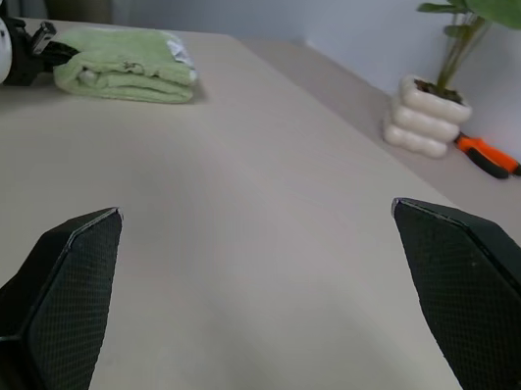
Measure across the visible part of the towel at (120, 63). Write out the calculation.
Actual size ≈ 14.1 cm
Endpoints: (70, 59), (194, 69)
Apparent size = √((194 - 70)² + (69 - 59)²) = 124 px
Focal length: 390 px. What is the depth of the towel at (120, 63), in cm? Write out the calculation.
Depth = focal length · actual size / apparent size = 390 · 14.1 / 124 = 44.3 cm
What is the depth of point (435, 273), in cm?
8.2
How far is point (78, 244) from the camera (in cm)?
7.3
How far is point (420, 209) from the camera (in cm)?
8.9
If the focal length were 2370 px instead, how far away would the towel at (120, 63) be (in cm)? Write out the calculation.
Depth = focal length · actual size / apparent size = 2370 · 14.1 / 124 = 269.5 cm
